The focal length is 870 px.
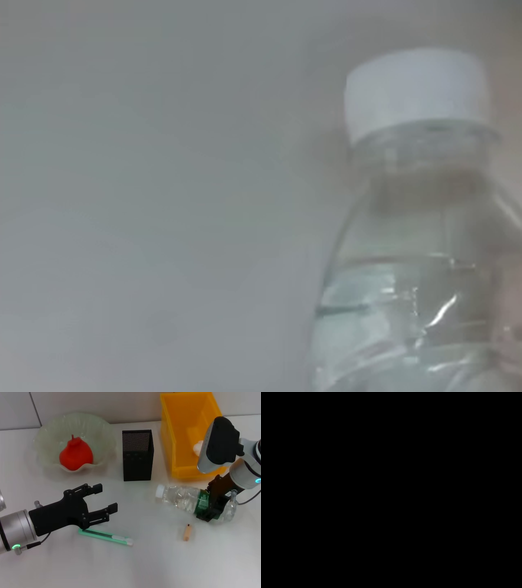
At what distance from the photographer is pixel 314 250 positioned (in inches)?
8.39

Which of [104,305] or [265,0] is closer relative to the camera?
[104,305]

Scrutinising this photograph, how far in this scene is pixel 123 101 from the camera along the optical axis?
219 millimetres

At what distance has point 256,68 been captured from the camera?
0.23 metres

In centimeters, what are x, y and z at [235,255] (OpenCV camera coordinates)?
(-0.6, 1.4, 21.1)

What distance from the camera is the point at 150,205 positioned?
0.21 m

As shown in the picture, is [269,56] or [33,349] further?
[269,56]

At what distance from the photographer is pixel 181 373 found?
0.662 ft

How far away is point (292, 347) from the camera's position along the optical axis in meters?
0.21

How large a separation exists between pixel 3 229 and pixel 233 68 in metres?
0.07

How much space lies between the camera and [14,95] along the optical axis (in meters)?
0.22

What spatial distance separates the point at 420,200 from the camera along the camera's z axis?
0.676 ft

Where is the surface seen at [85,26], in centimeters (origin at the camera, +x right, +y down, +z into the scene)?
(-4.5, -4.4, 22.4)

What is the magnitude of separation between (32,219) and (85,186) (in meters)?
0.01

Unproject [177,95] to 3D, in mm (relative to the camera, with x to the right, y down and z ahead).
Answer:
(-21, -26, 221)

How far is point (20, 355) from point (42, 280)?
0.02 meters

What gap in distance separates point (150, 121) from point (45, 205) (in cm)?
3.3

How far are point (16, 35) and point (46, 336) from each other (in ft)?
0.25

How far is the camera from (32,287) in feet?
0.67

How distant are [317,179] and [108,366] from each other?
0.07m
